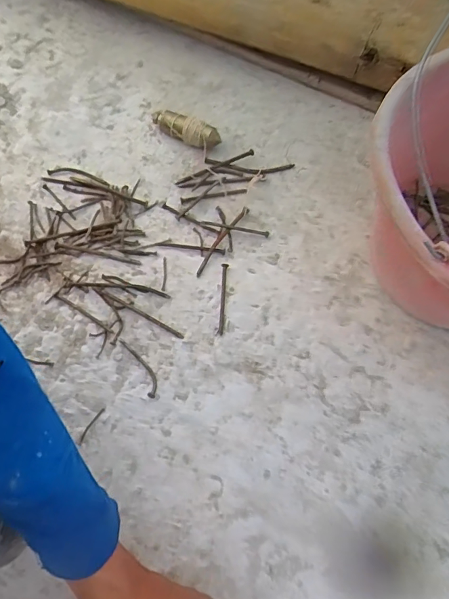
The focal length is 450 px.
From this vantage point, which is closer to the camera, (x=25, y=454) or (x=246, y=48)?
(x=25, y=454)

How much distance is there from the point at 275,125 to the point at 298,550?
0.448 meters

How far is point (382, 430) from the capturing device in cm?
42.6

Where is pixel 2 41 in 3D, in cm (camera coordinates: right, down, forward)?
(-27.6, -32.1, 55.8)

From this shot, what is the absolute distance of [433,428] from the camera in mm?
426

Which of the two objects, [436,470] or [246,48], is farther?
[246,48]

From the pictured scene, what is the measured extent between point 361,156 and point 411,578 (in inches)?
16.79

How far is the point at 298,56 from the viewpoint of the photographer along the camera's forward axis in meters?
0.519

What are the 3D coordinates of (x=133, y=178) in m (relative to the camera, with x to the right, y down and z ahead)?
(-0.102, -0.136, 0.504)

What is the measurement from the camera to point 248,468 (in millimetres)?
408

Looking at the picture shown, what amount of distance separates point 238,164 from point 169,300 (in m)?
0.176

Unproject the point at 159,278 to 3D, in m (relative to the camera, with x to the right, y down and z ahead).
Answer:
(-0.068, -0.022, 0.469)

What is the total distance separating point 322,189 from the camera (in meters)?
0.505

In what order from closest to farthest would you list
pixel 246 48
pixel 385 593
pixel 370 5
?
pixel 385 593 → pixel 246 48 → pixel 370 5

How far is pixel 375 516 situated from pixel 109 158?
1.509ft

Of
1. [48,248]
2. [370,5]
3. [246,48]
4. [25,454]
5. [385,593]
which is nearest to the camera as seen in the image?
[25,454]

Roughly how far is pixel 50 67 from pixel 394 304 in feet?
1.605

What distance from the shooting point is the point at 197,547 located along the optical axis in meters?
0.390

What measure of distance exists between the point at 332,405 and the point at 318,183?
24.6 centimetres

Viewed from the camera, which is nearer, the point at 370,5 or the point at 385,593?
the point at 385,593

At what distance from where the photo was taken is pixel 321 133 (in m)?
0.530

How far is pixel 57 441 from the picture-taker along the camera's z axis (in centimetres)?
29.8

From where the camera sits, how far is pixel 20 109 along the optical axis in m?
0.524
